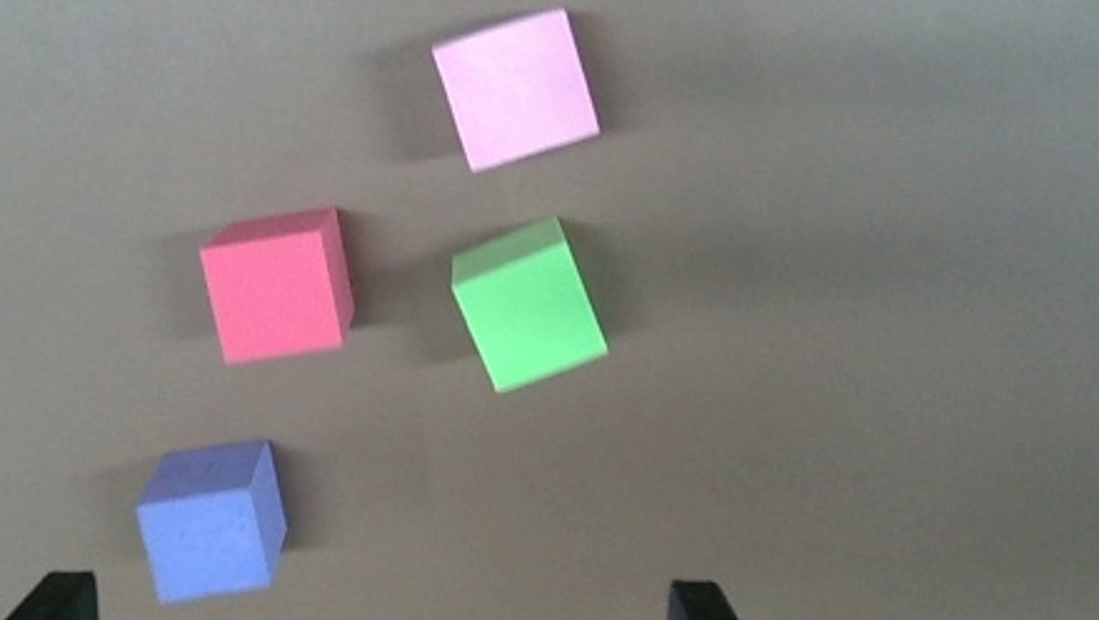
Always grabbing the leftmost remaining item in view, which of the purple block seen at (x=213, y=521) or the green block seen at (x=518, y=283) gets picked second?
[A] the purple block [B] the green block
B
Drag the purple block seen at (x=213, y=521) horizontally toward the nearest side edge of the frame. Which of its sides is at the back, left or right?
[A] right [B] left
A
